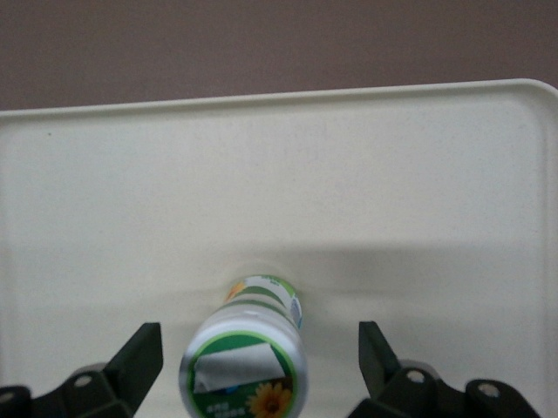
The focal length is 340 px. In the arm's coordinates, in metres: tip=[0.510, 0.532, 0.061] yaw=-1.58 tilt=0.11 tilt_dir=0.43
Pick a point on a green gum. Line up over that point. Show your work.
Green gum: at (245, 364)
Where the gripper would land: (262, 324)
Error right in the picture ≈ -0.003 m
Error up in the picture ≈ -0.005 m
Picture right, in the arm's axes = (cos(yaw), sin(yaw)) = (cos(-1.58), sin(-1.58)) = (-0.009, -1.000)
Picture up, in the arm's axes = (-sin(yaw), cos(yaw)) = (1.000, -0.009)
Move = error right × picture right + error up × picture up = -0.003 × (-0.009, -1.000) + (-0.005) × (1.000, -0.009) = (-0.005, 0.003) m
Goal = tip + move = (0.510, 0.532) + (-0.005, 0.003) = (0.505, 0.535) m
Length of the move = √((-0.005)² + 0.003²) = 0.006 m
Lined up before the move (within 0.02 m)? 0.006 < 0.02, so yes
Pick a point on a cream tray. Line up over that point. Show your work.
Cream tray: at (349, 174)
Where the gripper would land: (262, 324)
Error right in the picture ≈ 0.051 m
Error up in the picture ≈ 0.072 m
Picture right, in the arm's axes = (cos(yaw), sin(yaw)) = (cos(-1.58), sin(-1.58)) = (-0.009, -1.000)
Picture up, in the arm's axes = (-sin(yaw), cos(yaw)) = (1.000, -0.009)
Move = error right × picture right + error up × picture up = 0.051 × (-0.009, -1.000) + 0.072 × (1.000, -0.009) = (0.072, -0.052) m
Goal = tip + move = (0.510, 0.532) + (0.072, -0.052) = (0.582, 0.480) m
Length of the move = √(0.072² + (-0.052)²) = 0.089 m
Lined up before the move (within 0.02 m)? 0.089 ≥ 0.02, so no
